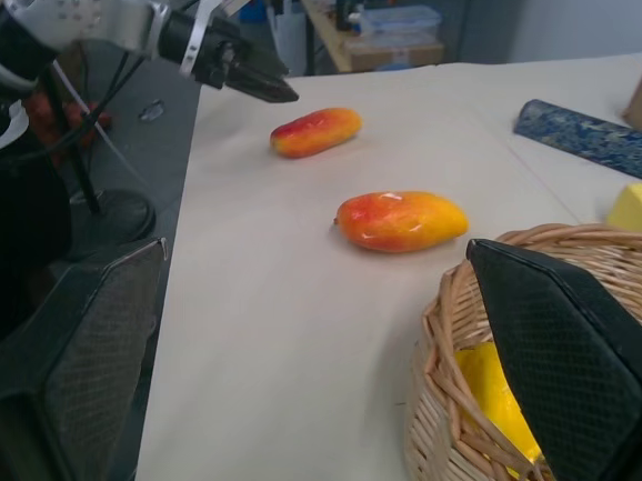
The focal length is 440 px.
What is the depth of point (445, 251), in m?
0.38
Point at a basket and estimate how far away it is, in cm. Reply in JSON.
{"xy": [447, 447], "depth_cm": 18.3}
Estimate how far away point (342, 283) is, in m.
0.36
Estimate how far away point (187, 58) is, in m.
0.41
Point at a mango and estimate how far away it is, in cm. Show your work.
Pixel: (393, 222)
Edge pixels: (334, 222), (467, 222)
Size in the image = 467 - 334 = 133 px
Physical size: about 11.0 cm
Distance = focal length * physical size / size in the image = 440 * 11.0 / 133 = 36.4 cm
